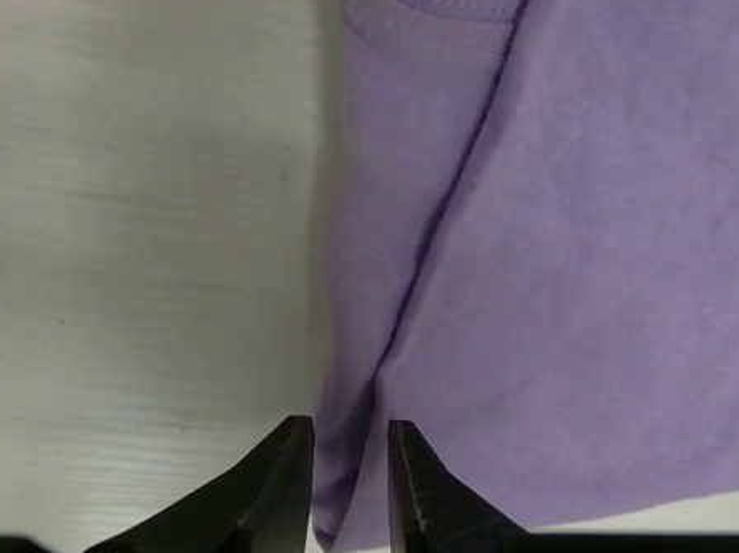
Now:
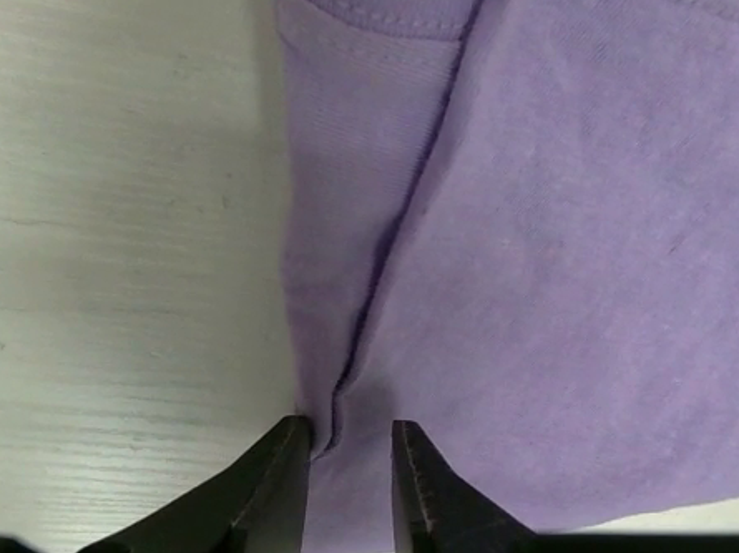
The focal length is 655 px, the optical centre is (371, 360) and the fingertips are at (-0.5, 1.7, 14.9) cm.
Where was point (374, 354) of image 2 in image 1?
[418, 334]
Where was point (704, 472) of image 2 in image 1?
out of view
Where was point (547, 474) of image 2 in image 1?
[593, 465]
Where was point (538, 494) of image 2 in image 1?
[584, 485]
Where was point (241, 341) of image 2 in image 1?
[292, 316]
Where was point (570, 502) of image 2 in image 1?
[615, 492]
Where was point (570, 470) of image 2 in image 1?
[616, 461]
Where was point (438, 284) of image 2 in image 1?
[483, 264]
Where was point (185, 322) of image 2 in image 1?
[237, 298]
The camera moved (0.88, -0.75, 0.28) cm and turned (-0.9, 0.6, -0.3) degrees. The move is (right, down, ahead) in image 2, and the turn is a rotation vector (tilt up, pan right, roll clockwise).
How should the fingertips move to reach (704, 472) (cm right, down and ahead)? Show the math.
In image 1: out of view, so can't triangulate
Depth by eye ≈ 18.9 cm
Right of the camera = (x - centre x) * depth / focal length = (704 - 371) * 18.9 / 655 = 9.6 cm
Down from the camera = (y - centre y) * depth / focal length = (472 - 360) * 18.9 / 655 = 3.2 cm
From the fingertips = (right, down, depth) - fingertips = (9.6, 3.2, 18.9) - (-0.5, 1.7, 14.9) = (10.1, 1.5, 4.0) cm
Is that point where the fingertips would close? no
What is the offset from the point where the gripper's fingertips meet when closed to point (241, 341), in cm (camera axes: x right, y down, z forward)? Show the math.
In image 1: (292, 316)
Lens distortion: small
Corrected for the turn = (292, 316) rotated by (0.9, -0.6, 0.3) degrees = (285, 305)
Disparity in x = 285 - 241 = 44 px
Pixels from centre = 285 - 371 = -86 px
Depth = (focal length * move right - pixels from centre * move ahead) / disparity = (655 * 0.88 - (-86) * 0.28) / 44 = (576.4 - (-24.08)) / 44 = 600.48 / 44 = 13.6 cm
Right of the camera = (x - centre x) * depth / focal length = (241 - 371) * 13.6 / 655 = -2.7 cm
Down from the camera = (y - centre y) * depth / focal length = (341 - 360) * 13.6 / 655 = -0.4 cm
From the fingertips = (right, down, depth) - fingertips = (-2.7, -0.4, 13.6) - (-0.5, 1.7, 14.9) = (-2.2, -2.1, -1.3) cm
Is that point where the fingertips would close? no
